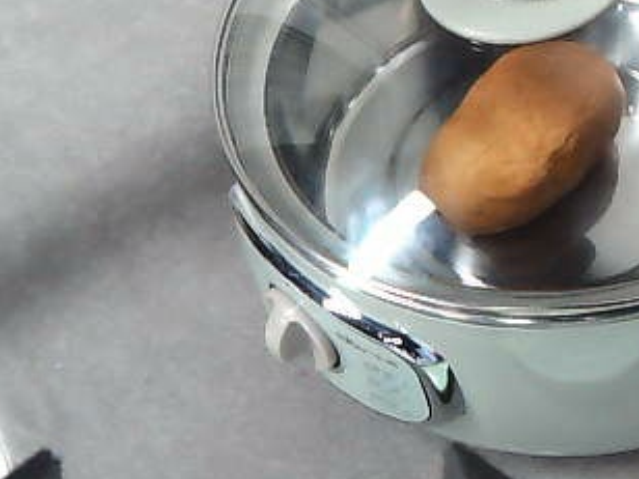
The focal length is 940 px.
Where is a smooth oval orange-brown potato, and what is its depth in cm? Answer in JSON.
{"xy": [536, 121], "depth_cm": 36.0}
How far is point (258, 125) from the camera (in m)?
0.363
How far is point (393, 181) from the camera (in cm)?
43.5
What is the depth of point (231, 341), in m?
0.465
